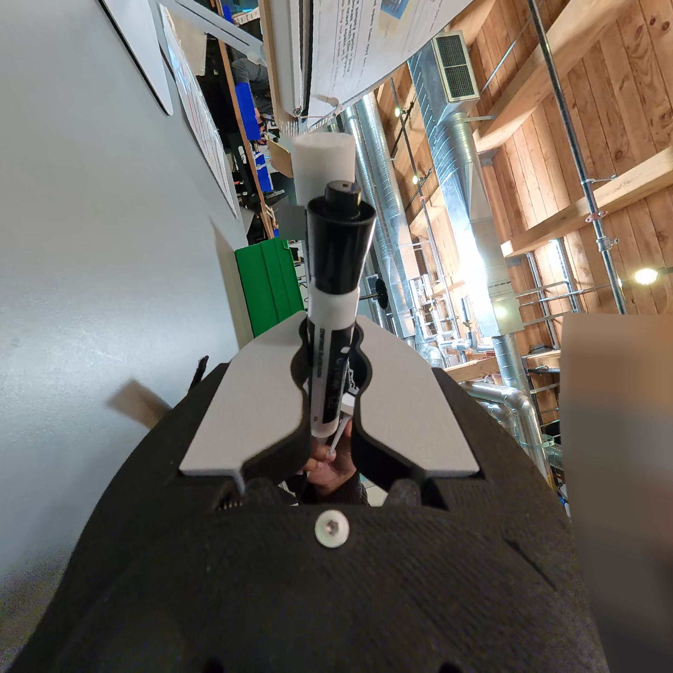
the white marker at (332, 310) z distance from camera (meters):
0.09
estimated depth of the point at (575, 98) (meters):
2.41
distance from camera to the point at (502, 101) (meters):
2.66
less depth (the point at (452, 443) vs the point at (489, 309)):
point at (452, 443)
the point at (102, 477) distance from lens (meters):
0.11
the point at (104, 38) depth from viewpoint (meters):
0.20
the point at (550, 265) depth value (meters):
2.97
